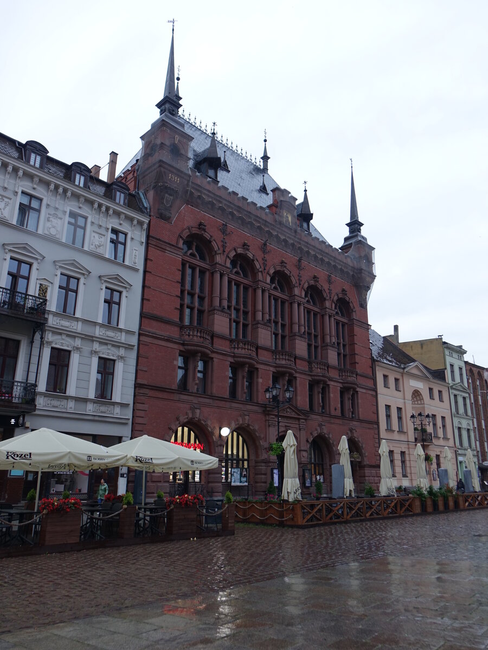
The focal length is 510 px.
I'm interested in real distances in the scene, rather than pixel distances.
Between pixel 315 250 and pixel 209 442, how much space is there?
17608mm

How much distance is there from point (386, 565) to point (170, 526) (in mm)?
7529

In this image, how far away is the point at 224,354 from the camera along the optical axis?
3012 cm

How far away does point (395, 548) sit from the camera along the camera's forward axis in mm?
14484

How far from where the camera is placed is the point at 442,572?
1078 centimetres

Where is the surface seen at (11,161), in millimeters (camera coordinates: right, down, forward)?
(-10274, -7229, 22672)

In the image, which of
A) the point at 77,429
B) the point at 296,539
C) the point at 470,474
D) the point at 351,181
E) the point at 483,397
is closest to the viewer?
the point at 296,539

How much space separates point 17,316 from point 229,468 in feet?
48.9

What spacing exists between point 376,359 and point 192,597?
36.5m

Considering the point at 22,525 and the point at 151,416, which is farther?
the point at 151,416

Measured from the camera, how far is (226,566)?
11.6 metres

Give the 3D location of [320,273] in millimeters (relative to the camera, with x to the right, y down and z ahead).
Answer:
(5795, -3898, 39000)

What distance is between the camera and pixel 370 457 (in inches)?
1527

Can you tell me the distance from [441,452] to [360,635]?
151ft

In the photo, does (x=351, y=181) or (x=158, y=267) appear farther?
(x=351, y=181)

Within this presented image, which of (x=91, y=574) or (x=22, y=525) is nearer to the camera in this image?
(x=91, y=574)

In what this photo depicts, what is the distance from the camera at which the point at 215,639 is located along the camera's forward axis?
6344mm

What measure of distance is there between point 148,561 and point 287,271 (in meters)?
26.1

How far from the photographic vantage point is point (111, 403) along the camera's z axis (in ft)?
80.2

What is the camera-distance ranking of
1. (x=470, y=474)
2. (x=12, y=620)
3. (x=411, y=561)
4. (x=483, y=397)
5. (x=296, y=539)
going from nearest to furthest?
(x=12, y=620), (x=411, y=561), (x=296, y=539), (x=470, y=474), (x=483, y=397)

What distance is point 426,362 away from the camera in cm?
5503

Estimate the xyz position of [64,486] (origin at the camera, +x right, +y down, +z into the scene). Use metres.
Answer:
(-7.83, 7.05, 22.34)

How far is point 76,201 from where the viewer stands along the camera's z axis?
2541 centimetres
